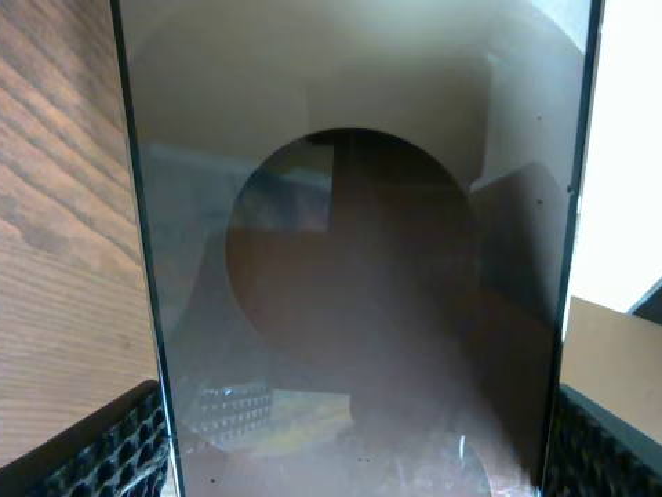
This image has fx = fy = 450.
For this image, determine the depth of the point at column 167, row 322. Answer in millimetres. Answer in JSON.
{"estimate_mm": 89}
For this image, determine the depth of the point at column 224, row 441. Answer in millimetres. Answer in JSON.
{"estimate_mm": 95}
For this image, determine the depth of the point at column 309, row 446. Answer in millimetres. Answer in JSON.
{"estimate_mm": 95}
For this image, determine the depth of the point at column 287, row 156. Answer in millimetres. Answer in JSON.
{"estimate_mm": 80}
